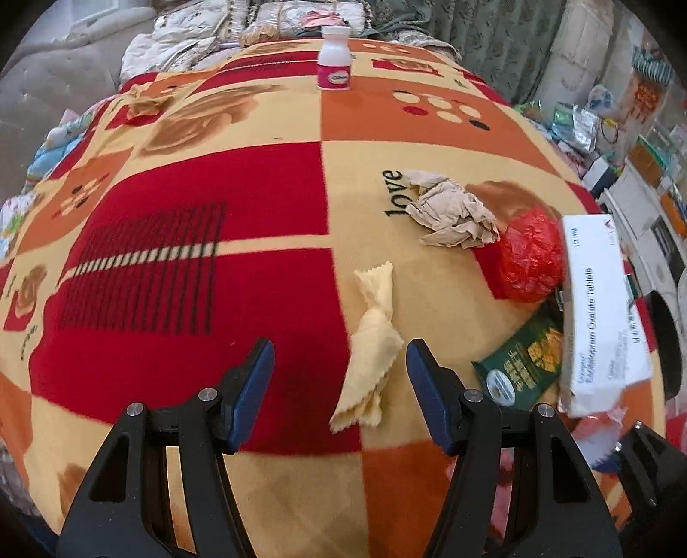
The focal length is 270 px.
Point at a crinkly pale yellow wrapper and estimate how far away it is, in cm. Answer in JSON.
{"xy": [371, 347], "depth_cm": 12.4}
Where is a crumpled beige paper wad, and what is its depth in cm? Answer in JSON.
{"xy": [451, 214], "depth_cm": 15.8}
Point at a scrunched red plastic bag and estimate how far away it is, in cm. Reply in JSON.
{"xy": [529, 258], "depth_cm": 13.4}
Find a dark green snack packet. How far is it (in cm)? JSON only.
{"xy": [521, 364], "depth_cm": 12.5}
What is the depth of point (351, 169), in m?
0.214
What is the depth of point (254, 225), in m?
0.177
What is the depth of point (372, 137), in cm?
24.2
